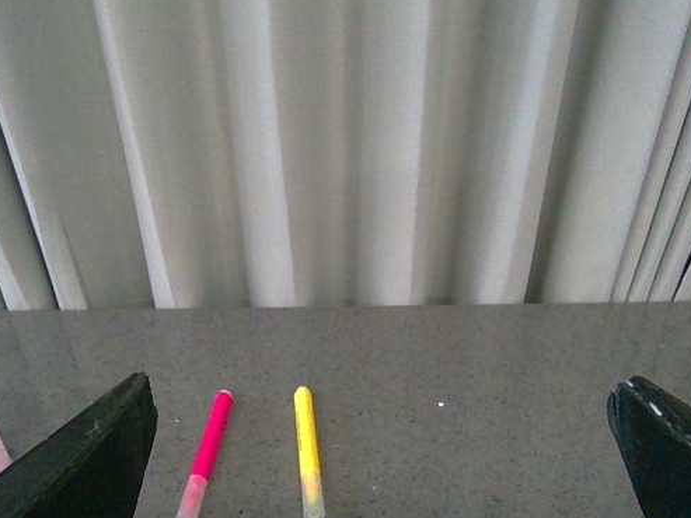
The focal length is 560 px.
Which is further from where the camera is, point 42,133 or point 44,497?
point 42,133

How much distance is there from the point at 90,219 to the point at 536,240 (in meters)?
0.531

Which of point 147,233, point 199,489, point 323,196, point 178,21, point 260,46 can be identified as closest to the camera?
point 199,489

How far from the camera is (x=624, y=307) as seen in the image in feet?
2.175

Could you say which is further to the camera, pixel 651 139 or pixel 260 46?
pixel 651 139

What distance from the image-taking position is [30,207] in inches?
22.86

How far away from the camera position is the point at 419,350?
58.9cm

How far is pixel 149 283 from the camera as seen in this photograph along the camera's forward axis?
70.4 cm

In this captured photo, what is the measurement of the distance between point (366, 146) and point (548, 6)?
0.722 ft

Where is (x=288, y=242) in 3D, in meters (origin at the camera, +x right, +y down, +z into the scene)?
(-0.064, -0.018, 0.621)

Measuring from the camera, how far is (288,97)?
1.789 ft

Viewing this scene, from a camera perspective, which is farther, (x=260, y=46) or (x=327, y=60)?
(x=327, y=60)

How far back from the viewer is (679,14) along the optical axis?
490 millimetres

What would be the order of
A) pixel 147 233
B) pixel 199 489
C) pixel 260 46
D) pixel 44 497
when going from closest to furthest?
pixel 44 497 → pixel 199 489 → pixel 260 46 → pixel 147 233

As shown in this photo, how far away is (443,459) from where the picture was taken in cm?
45.5

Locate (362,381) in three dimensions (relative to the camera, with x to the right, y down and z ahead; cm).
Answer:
(1.6, 11.9, 54.3)

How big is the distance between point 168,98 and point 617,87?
441 mm

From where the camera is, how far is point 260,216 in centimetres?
62.2

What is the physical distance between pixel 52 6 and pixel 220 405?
40.9 centimetres

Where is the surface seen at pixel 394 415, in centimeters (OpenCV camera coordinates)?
(4.4, 14.0, 50.0)

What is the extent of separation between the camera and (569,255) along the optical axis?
2.160ft

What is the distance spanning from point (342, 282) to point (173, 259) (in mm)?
218

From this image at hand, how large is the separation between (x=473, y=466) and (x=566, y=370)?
0.561ft
